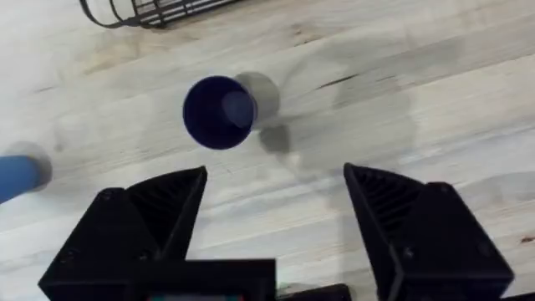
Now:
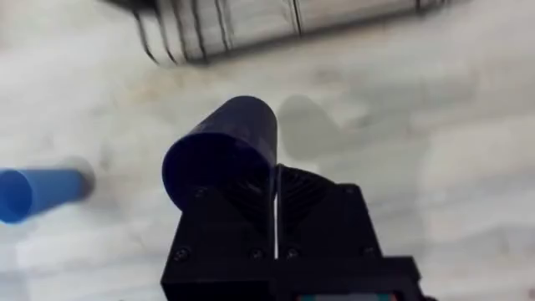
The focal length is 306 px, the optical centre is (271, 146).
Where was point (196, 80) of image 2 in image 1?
[153, 45]
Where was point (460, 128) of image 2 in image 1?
[448, 82]
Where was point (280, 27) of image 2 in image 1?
out of view
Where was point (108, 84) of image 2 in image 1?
[51, 55]
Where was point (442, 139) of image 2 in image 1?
[429, 95]
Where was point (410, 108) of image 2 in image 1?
[395, 63]
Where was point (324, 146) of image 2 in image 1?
[303, 111]
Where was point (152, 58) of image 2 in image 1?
[99, 21]
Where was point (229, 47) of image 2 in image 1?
[188, 3]
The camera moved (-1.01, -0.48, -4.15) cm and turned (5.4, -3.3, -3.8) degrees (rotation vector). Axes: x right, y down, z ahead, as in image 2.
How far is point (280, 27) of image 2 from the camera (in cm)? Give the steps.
Match in image 1: out of view, so can't triangulate
Estimated depth ≈ 45.0 cm
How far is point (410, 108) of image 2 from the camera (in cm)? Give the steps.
Match in image 1: (395, 63)
Lens distortion: small
With the camera's turn undone = (395, 63) rotated by (-5.4, 3.3, 3.8) degrees = (418, 101)
Shift in x = 418 − 410 = 8 px, too small to triangulate
Estimated depth ≈ 43.2 cm
